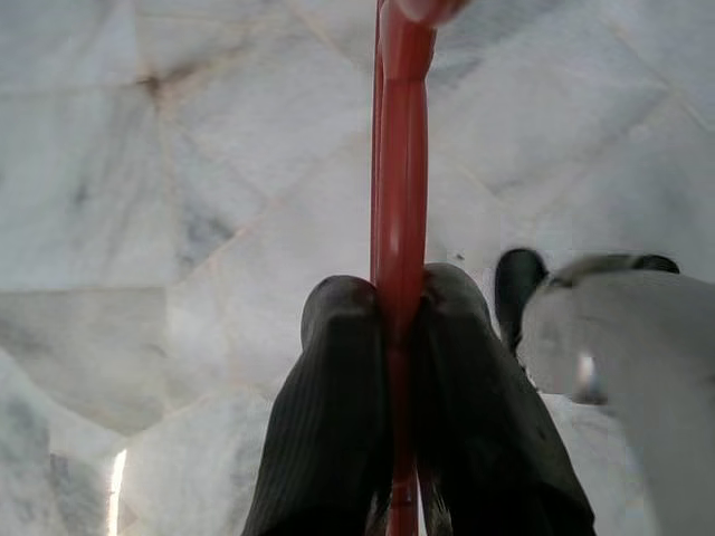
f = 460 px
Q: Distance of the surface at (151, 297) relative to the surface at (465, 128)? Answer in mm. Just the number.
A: 521
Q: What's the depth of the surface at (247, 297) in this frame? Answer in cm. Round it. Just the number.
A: 66
